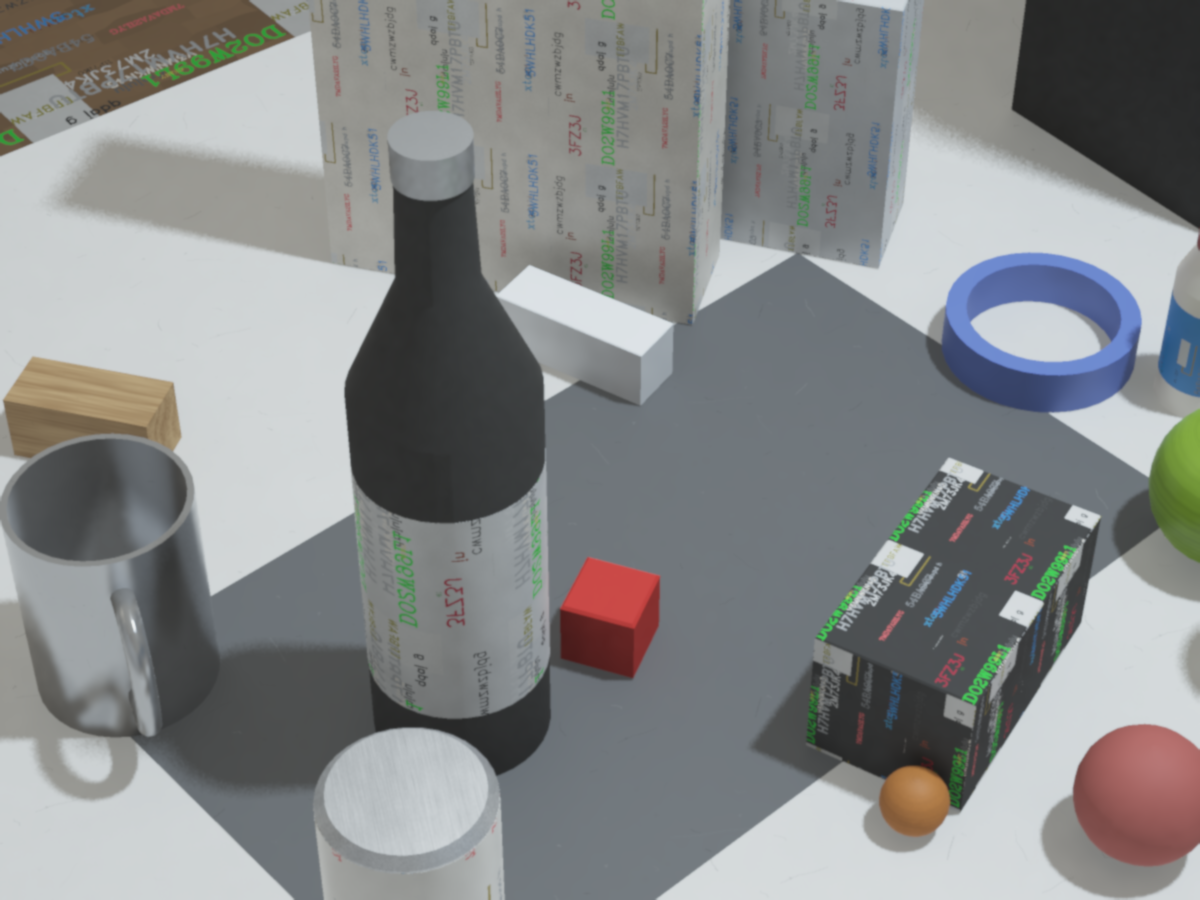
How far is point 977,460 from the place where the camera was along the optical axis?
119.5 cm

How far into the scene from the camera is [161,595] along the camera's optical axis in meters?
1.023

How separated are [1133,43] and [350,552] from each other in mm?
497

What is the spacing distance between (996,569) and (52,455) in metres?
0.397

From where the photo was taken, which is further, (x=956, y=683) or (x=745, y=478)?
(x=745, y=478)

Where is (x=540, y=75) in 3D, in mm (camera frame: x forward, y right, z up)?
(1192, -28, 178)

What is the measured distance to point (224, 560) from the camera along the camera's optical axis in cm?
114.6

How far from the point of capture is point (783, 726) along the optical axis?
3.513 feet

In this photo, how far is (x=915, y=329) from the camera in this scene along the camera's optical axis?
126.7 centimetres

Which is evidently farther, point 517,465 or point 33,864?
point 33,864

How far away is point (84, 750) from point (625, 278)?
1.221ft

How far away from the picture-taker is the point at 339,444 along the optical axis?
1204 mm

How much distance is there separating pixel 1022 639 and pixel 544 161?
1.178 feet

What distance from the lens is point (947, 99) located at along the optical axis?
4.655 feet

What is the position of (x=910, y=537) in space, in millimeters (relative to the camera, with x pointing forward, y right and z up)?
(1060, 131, -37)

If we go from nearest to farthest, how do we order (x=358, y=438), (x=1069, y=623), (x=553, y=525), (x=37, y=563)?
1. (x=358, y=438)
2. (x=37, y=563)
3. (x=1069, y=623)
4. (x=553, y=525)

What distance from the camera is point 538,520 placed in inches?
38.49

